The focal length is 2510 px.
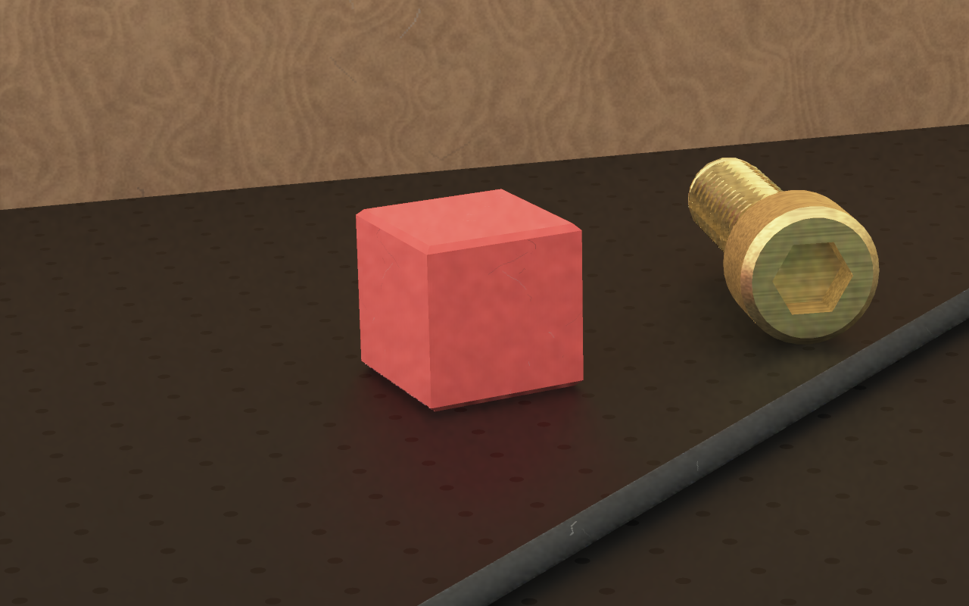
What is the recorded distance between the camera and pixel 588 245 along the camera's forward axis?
0.624m

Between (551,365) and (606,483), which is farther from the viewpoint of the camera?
(551,365)

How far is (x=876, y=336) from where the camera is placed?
21.63 inches

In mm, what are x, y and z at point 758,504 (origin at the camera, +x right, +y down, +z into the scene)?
(50, 37, 458)

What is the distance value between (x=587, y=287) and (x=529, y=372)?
7.8 centimetres

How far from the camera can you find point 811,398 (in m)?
0.500

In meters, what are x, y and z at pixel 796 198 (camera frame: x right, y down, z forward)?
(0.067, -0.022, 0.542)

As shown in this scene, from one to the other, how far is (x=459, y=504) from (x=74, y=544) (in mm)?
70

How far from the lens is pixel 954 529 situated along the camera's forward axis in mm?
444

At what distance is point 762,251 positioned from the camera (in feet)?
1.755

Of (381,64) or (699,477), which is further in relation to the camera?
(381,64)

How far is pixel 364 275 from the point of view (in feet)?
1.732

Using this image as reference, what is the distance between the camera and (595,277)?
597 millimetres

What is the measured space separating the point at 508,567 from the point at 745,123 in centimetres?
32.2

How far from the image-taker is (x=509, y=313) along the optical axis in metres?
0.509

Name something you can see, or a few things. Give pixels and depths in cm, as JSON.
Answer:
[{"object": "bolt", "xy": [786, 252], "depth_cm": 53.6}]

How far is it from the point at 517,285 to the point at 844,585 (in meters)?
0.114
